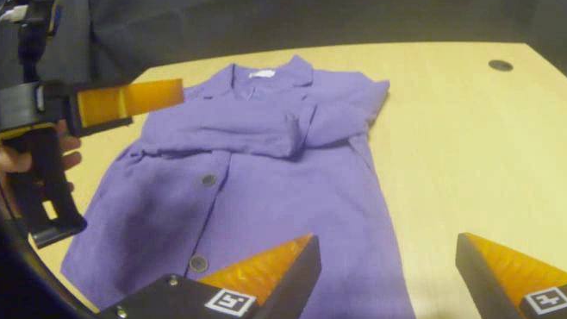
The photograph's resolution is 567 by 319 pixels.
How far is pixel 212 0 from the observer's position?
60.4cm

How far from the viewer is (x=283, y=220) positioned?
281mm

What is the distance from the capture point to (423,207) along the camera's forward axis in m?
0.244

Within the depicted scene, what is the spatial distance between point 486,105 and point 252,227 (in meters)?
0.363

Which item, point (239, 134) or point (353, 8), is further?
point (353, 8)

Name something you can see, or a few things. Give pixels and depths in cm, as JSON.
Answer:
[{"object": "purple garment", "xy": [271, 211], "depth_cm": 29.3}, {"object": "bare table", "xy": [529, 159], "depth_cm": 22.4}]

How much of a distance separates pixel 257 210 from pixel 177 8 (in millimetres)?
694

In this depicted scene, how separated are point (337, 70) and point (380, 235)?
0.390m

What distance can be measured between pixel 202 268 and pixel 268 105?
0.266 metres

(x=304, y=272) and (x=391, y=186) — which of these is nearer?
(x=304, y=272)

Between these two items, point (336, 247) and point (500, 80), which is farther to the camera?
point (500, 80)

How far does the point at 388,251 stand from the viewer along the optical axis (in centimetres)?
22.1

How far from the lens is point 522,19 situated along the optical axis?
0.374m

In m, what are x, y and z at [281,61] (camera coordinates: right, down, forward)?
(-0.016, -0.250, 0.609)

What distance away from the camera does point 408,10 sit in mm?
474

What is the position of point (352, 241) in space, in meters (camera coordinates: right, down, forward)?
(0.057, 0.087, 0.240)

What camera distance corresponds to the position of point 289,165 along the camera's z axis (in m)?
0.333

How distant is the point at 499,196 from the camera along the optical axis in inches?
8.47
